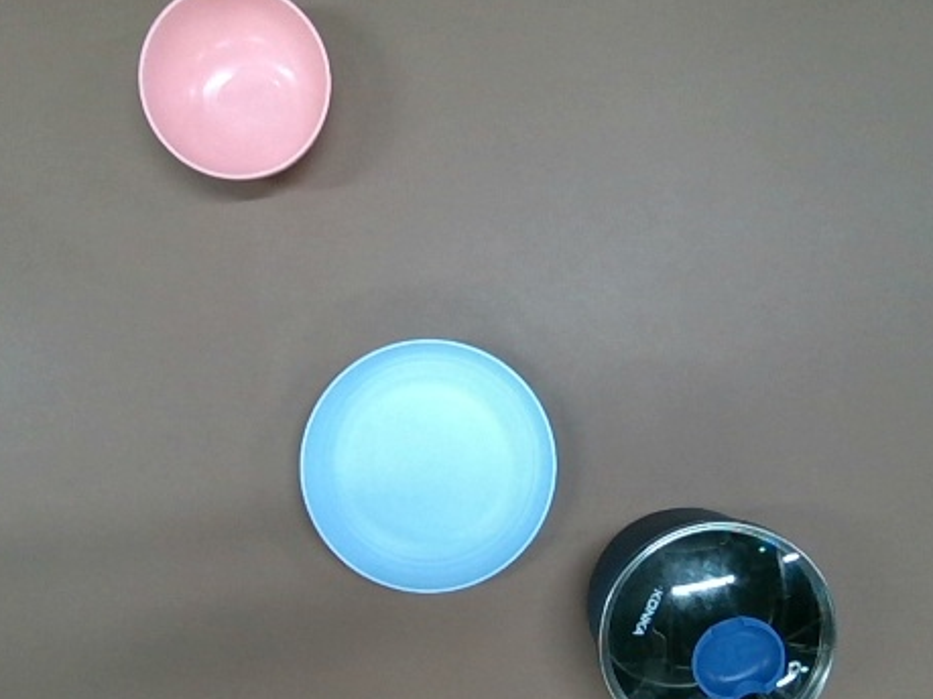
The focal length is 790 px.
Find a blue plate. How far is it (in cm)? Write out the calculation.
Pixel: (429, 464)
Edge pixels: (301, 466), (555, 466)
Apparent size = 555 - 301 = 254 px
Physical size ≈ 20.0 cm
Depth = focal length * physical size / apparent size = 790 * 20.0 / 254 = 62.2 cm
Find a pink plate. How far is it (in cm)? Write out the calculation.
Pixel: (236, 82)
Edge pixels: (139, 79), (330, 79)
Apparent size = 330 - 139 = 191 px
Physical size ≈ 13.8 cm
Depth = focal length * physical size / apparent size = 790 * 13.8 / 191 = 57.1 cm
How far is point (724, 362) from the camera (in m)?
0.627
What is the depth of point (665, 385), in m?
0.630
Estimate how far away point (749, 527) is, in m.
0.578
